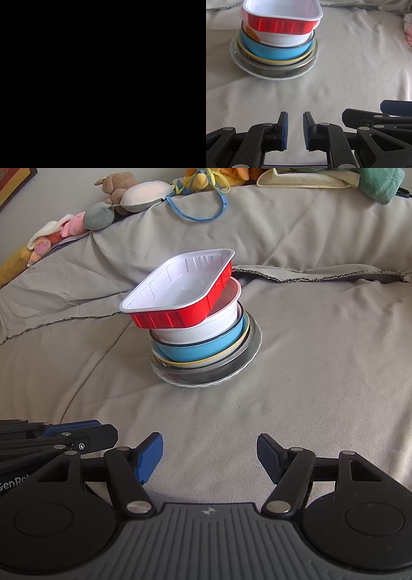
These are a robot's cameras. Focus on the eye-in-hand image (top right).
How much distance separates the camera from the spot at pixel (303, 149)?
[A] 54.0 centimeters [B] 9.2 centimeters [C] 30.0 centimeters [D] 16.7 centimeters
[C]
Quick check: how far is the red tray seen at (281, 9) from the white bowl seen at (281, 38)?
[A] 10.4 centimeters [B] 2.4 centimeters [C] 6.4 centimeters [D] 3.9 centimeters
[C]
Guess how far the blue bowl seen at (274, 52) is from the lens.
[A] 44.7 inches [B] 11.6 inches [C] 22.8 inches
[B]
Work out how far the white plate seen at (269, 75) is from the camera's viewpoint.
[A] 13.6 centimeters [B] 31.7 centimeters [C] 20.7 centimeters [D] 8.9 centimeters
[B]
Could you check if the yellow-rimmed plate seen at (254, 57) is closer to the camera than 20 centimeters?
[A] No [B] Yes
[A]
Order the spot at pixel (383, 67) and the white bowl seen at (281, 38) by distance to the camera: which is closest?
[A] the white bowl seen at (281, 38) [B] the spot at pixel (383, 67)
[A]
